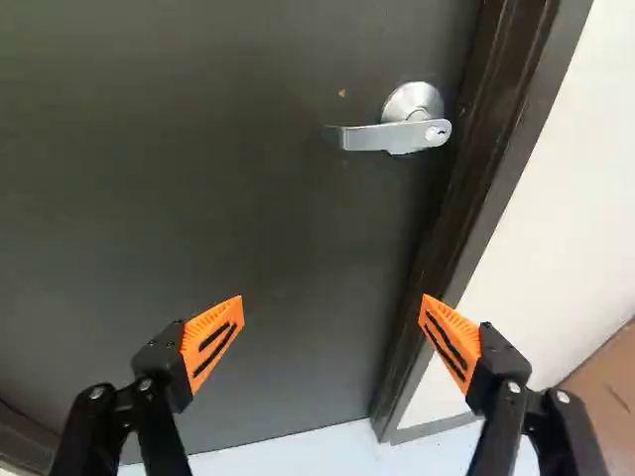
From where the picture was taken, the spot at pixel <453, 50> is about 273 millimetres away.
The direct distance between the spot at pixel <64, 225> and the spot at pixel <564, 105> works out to 645 millimetres.
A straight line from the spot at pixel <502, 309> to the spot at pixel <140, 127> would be 683 millimetres long.
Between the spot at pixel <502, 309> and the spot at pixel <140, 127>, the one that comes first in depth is the spot at pixel <140, 127>.
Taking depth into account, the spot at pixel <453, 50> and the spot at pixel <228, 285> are 466 millimetres apart.
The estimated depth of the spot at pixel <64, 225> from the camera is 314 millimetres.
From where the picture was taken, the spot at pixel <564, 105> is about 263 millimetres away.
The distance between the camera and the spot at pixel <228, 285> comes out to 423 millimetres.
